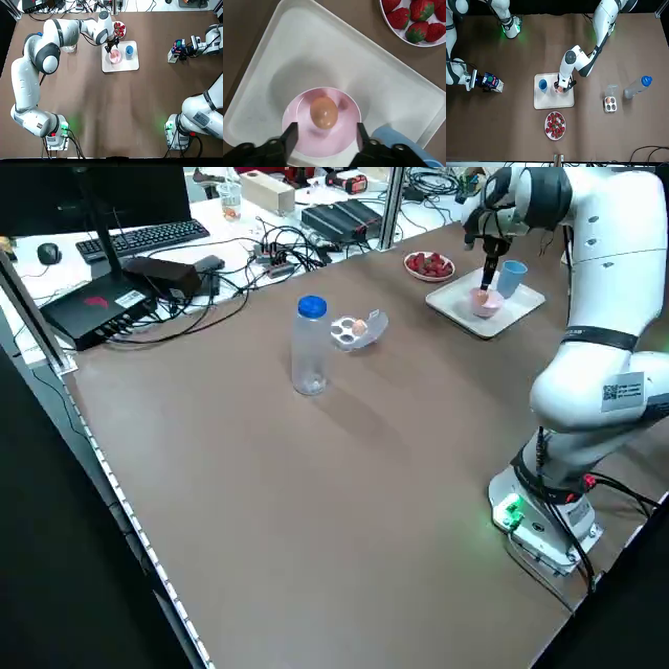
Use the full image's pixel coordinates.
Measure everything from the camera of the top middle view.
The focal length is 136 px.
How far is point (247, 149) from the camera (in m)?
0.10
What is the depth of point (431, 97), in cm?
28.0
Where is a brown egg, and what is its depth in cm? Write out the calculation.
Location: (324, 112)
Edge pixels: (324, 96), (324, 129)
Apparent size = 129 - 96 = 33 px
Real size ≈ 5.1 cm
Depth = focal length * real size / apparent size = 136 * 5.1 / 33 = 21.0 cm
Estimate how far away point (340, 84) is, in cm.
24.1
